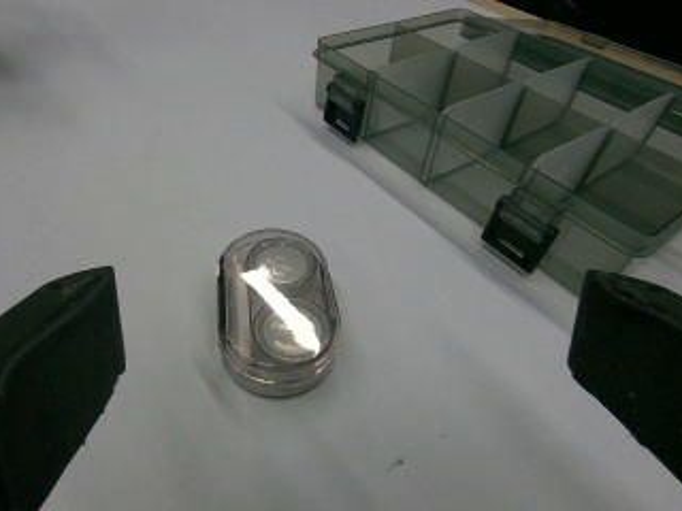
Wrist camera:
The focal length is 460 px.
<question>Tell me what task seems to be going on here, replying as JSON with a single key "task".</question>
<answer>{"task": "picking up the small clear oval case from the white surface"}</answer>
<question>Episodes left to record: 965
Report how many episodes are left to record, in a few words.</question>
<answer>965 episodes</answer>
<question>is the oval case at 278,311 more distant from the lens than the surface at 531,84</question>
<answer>No</answer>
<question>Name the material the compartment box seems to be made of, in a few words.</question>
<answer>Translucent plastic</answer>
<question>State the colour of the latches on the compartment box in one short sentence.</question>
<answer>The latches are black.</answer>
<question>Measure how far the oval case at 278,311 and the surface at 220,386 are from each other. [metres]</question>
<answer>0.03</answer>
